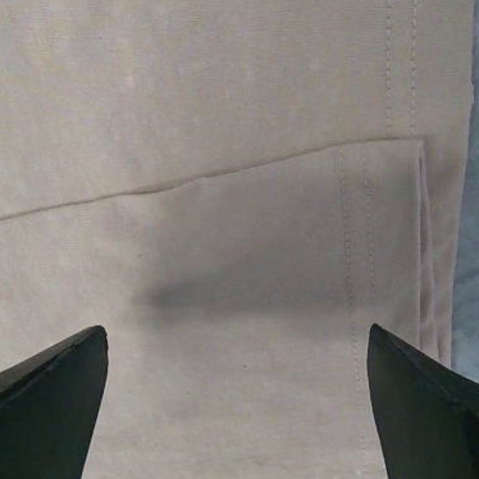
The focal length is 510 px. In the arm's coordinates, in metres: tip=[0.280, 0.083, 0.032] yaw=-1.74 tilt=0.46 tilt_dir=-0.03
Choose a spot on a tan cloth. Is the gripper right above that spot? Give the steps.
Tan cloth: at (4, 104)
Spot straight below the gripper: (241, 305)
Error right in the image: about -0.069 m
Error up in the image: about 0.064 m
Image right, in the arm's axes = (cos(yaw), sin(yaw)) = (cos(-1.74), sin(-1.74)) = (-0.168, -0.986)
Image up, in the arm's axes = (-sin(yaw), cos(yaw)) = (0.986, -0.168)
Move = error right * image right + error up * image up = -0.069 * (-0.168, -0.986) + 0.064 * (0.986, -0.168) = (0.075, 0.057) m
Goal = tip + move = (0.280, 0.083) + (0.075, 0.057) = (0.355, 0.140) m
Distance to move = sqrt(0.075^2 + 0.057^2) = 0.094 m
Lined up (within 0.02 m)? 0.094 >= 0.02, so no
